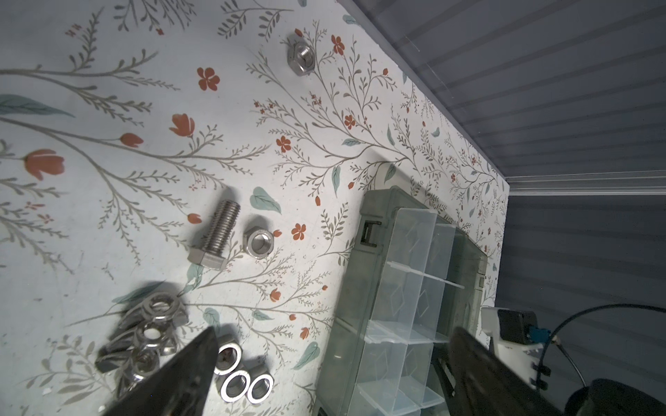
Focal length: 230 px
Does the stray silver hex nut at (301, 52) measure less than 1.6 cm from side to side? No
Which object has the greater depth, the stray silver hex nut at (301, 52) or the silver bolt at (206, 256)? The stray silver hex nut
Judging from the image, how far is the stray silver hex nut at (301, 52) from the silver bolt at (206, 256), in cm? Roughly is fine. 19 cm
